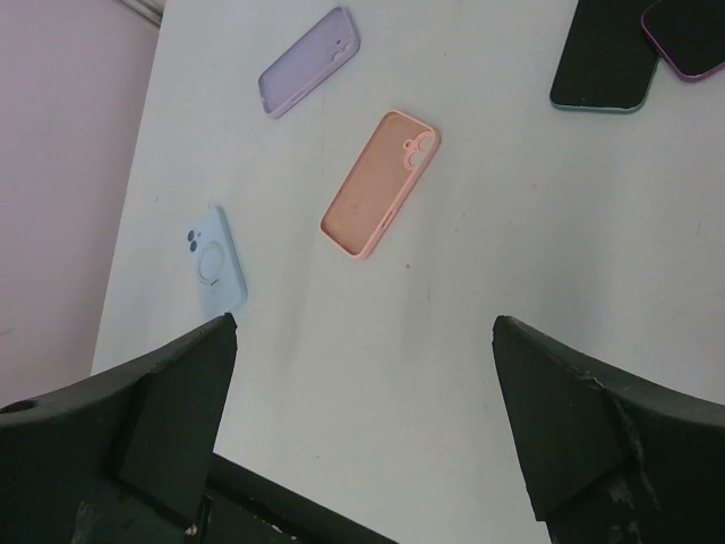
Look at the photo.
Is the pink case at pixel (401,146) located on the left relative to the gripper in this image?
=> No
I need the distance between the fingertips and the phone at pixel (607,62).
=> 12.9 inches
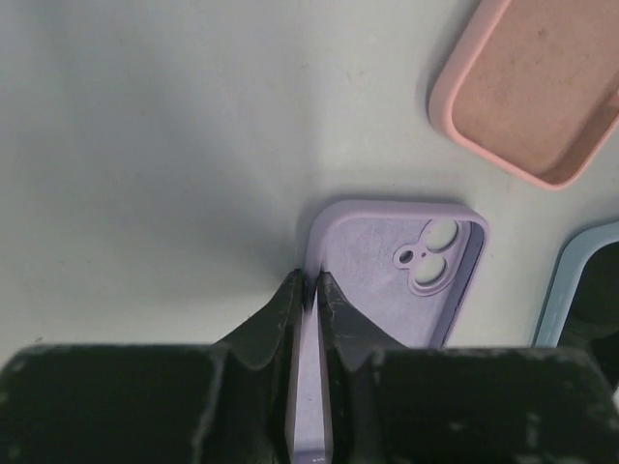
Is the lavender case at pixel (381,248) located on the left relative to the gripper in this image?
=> No
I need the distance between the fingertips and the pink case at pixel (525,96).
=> 4.1 inches
